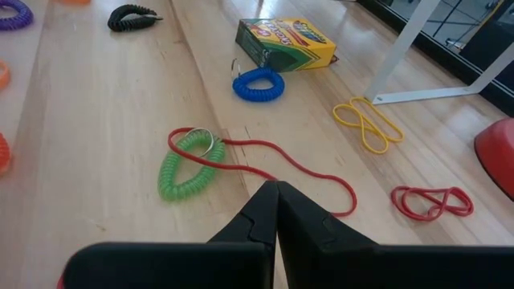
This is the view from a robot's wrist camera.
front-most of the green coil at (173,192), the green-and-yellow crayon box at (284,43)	green coil
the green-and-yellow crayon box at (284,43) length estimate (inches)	4.4
